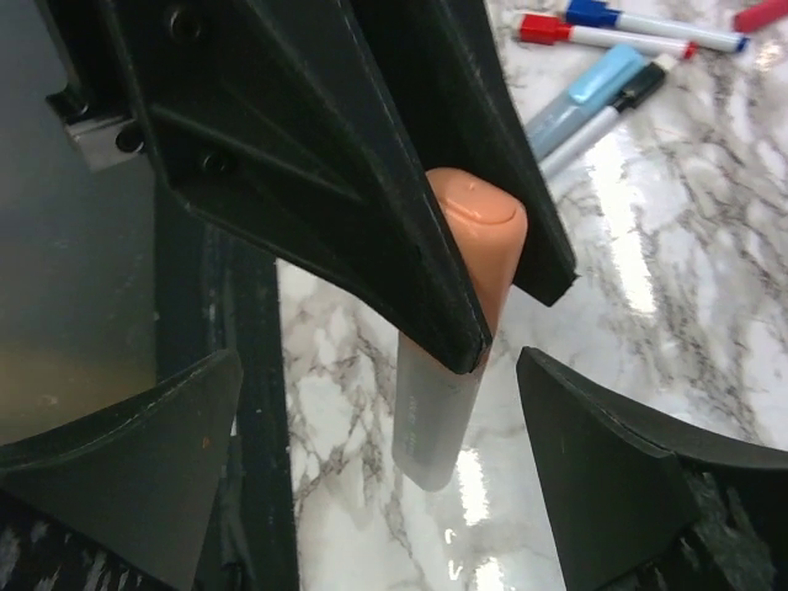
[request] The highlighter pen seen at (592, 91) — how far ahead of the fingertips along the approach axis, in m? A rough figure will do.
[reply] 0.19
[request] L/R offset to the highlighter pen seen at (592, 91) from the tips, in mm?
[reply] right by 123
